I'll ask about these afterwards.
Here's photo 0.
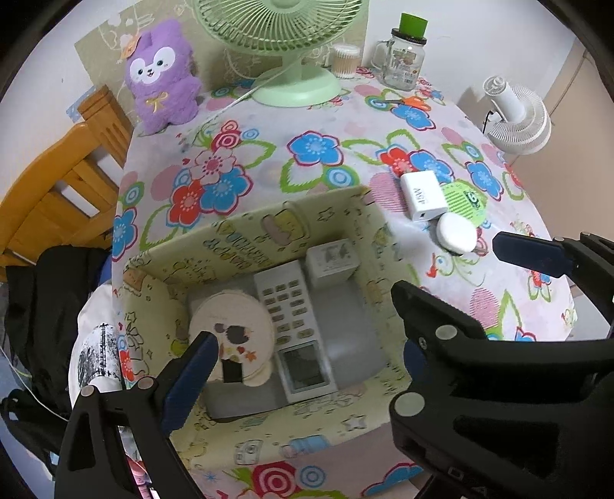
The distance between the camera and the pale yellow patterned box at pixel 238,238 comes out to 16.5cm.
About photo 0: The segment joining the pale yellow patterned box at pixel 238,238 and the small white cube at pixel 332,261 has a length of 7.6cm.
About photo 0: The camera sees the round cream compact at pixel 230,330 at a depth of 17.5cm.
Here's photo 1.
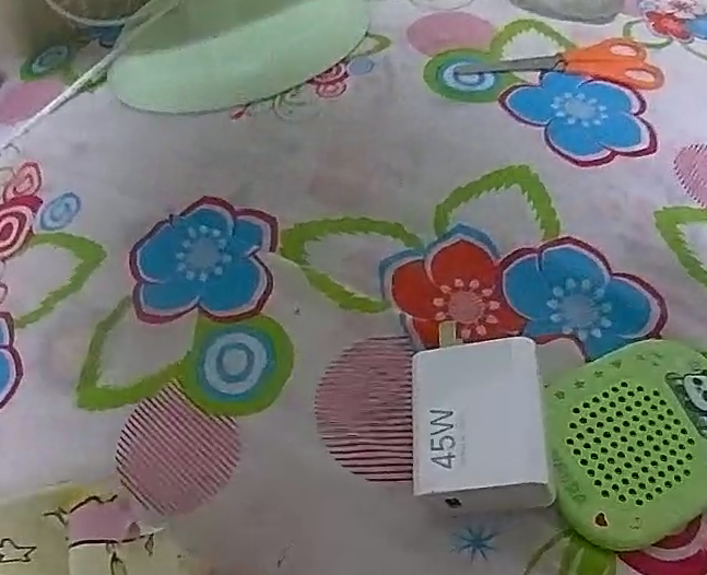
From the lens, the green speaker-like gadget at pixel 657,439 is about 23.2cm away.
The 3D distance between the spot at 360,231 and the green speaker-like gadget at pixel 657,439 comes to 16.3cm.
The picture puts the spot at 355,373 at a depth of 27.1cm.
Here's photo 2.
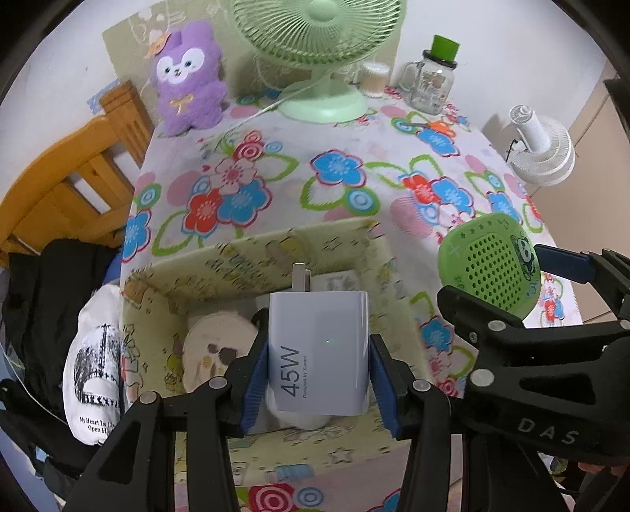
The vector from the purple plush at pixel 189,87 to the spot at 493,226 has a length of 45.2cm.
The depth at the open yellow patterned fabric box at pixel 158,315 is 16.8cm.
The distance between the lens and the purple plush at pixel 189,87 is 26.7cm.
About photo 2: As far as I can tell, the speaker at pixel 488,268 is 11.6cm from the camera.
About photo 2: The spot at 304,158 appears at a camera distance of 31.9cm.
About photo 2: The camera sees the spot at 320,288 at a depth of 19.2cm.
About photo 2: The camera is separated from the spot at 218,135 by 34.2cm.
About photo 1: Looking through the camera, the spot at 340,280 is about 30.0cm away.
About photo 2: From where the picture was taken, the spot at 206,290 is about 19.1cm away.
